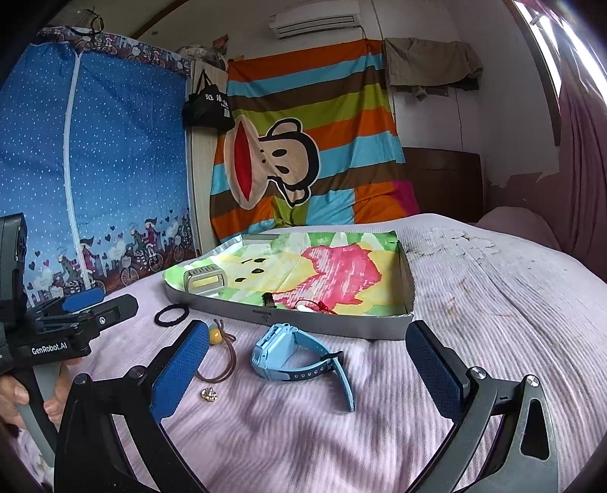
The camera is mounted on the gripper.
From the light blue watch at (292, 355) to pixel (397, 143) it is 1.60 m.
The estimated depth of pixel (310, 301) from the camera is 0.31 m.
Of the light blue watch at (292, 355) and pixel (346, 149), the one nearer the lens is the light blue watch at (292, 355).
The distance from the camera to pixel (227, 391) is 0.18 m.
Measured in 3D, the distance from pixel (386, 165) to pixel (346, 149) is 0.28 m.
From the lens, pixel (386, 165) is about 1.36 m away.
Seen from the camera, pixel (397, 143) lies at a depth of 1.39 m.
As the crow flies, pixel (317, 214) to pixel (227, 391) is 1.21 m.
